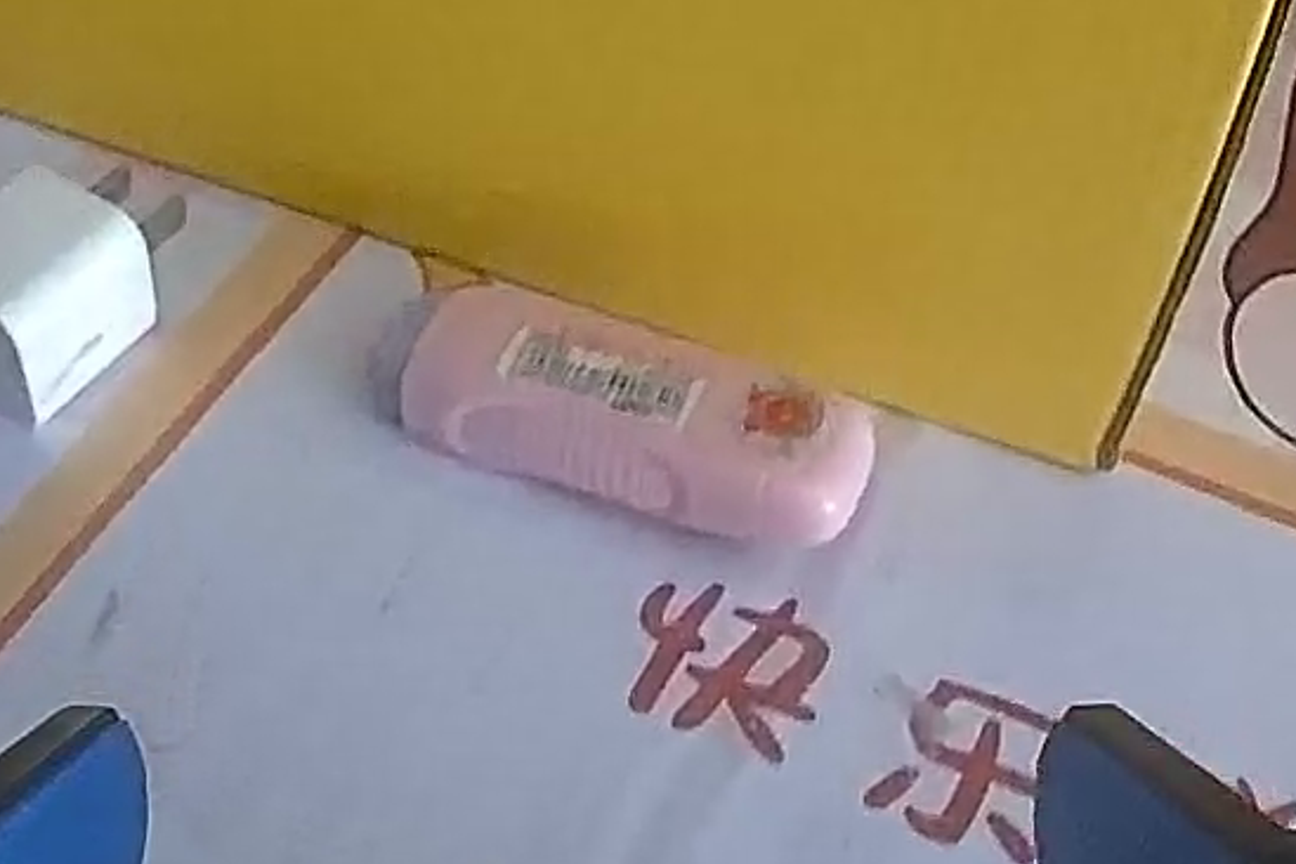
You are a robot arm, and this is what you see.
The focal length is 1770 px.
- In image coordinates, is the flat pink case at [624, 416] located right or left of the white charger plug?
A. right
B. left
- A. right
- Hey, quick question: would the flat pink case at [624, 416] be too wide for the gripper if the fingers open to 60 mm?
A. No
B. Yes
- A. No
